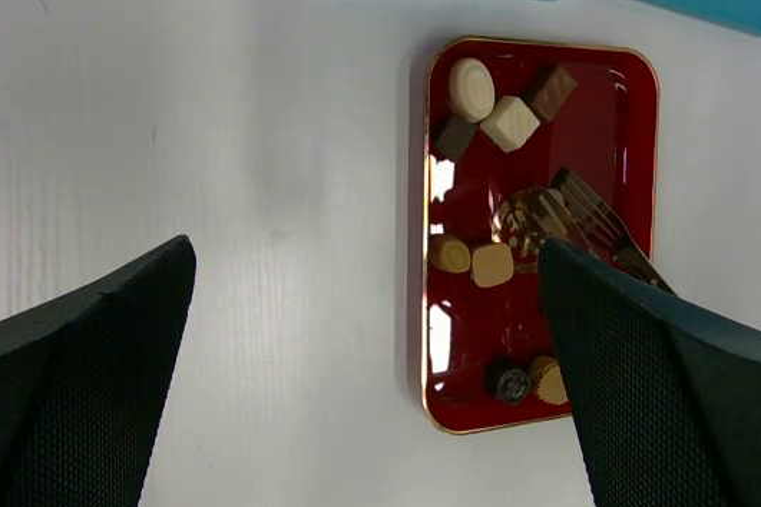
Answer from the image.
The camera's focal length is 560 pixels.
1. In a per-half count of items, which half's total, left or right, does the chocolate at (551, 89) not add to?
left
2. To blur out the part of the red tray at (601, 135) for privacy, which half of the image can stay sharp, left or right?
left
